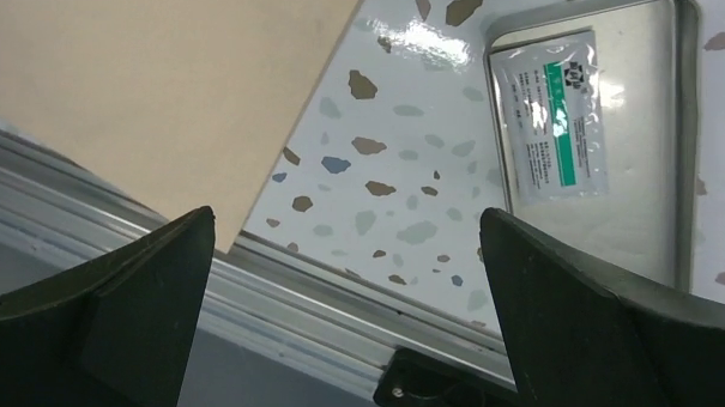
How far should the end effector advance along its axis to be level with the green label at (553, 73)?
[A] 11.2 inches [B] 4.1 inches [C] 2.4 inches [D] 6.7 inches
B

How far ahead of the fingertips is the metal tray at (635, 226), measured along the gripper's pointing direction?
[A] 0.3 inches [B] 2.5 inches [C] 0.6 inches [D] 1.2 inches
B

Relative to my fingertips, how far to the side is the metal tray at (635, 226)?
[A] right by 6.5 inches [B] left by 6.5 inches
A

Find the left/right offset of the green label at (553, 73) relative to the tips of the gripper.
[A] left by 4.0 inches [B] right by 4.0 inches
B

